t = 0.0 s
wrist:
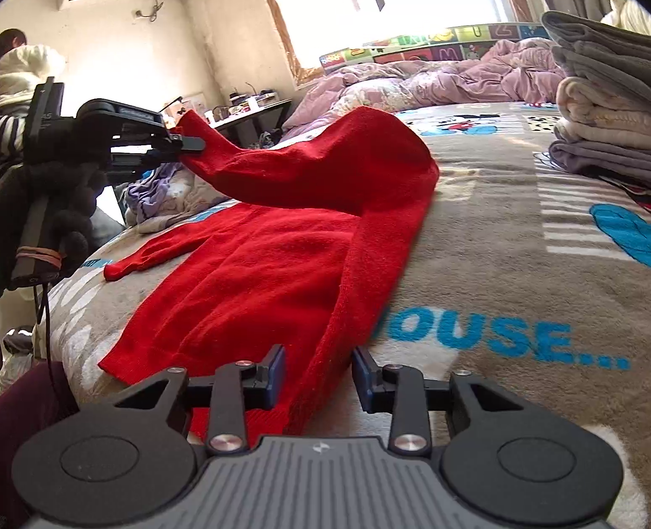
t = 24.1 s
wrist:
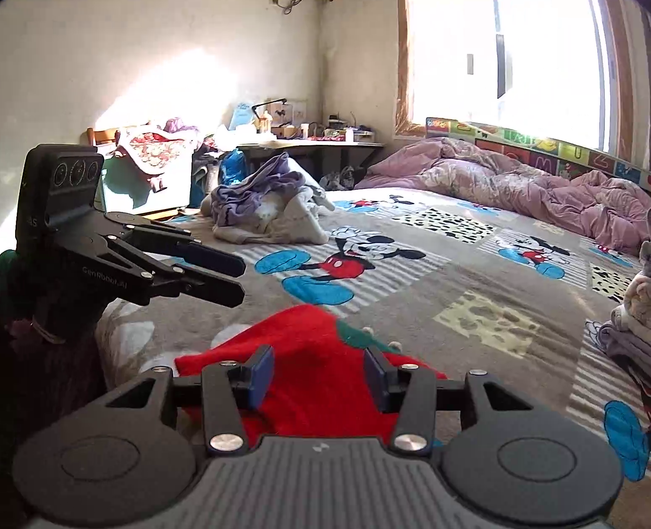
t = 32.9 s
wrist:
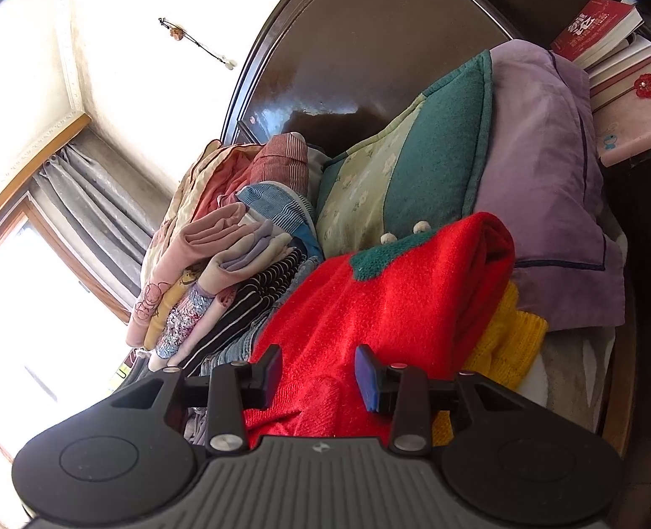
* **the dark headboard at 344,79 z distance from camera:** 59.2 cm
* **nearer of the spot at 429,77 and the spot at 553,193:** the spot at 553,193
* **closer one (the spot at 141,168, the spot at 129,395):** the spot at 129,395
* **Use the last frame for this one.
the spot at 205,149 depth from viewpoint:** 81.5 cm
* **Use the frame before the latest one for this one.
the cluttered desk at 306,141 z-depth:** 163.8 cm
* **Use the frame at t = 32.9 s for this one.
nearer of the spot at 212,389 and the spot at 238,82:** the spot at 212,389
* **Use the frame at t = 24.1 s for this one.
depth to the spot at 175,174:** 130.7 cm
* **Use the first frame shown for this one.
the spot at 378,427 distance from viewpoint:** 13.6 cm
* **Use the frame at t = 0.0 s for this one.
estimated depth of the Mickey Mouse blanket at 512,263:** 20.2 cm
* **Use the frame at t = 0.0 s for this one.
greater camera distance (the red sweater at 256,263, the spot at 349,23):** the spot at 349,23
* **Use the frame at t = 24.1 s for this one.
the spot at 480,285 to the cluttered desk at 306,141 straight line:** 138.1 cm
